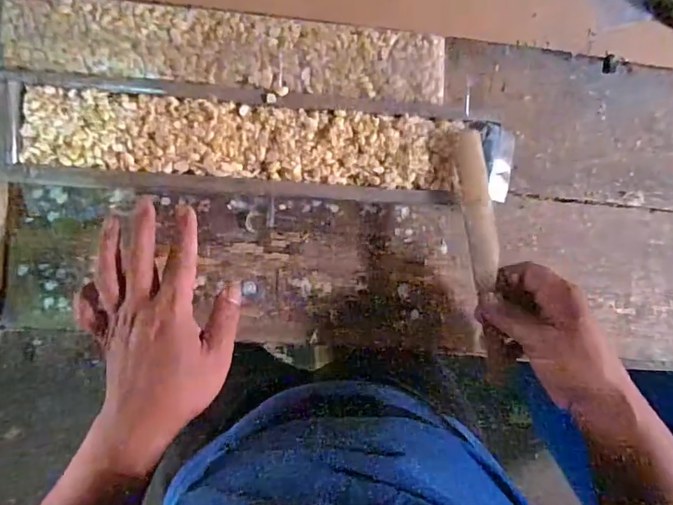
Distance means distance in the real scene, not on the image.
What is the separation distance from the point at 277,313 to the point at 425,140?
8.24 inches

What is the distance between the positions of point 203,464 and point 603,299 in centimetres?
41.3

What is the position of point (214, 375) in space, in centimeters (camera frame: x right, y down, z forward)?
(-8.9, 9.1, 36.9)

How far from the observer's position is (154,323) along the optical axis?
1.188ft

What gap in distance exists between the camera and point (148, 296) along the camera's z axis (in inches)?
14.50

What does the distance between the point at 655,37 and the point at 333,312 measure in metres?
0.474

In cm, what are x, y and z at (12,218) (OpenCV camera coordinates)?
(-28.1, -2.9, 44.2)

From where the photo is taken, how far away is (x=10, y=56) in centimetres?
41.8

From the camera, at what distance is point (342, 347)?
0.472 m

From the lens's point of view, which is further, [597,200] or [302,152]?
[597,200]

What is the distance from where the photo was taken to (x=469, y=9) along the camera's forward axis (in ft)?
1.865

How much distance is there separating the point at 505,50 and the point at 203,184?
31.8 cm

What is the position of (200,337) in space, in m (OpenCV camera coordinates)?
(-0.102, 0.064, 0.378)

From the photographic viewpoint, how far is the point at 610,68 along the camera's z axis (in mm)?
495

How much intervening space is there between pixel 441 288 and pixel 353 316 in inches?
3.53

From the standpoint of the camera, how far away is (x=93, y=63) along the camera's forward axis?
421 millimetres

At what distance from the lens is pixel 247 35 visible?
429 mm

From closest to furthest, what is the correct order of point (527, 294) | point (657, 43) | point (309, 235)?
1. point (527, 294)
2. point (309, 235)
3. point (657, 43)

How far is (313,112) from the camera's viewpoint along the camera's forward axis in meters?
0.435

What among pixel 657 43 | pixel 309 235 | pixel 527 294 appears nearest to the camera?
pixel 527 294

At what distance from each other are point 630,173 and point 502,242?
157 millimetres

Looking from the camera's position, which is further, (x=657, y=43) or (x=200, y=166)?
(x=657, y=43)

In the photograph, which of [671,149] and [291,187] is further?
[671,149]
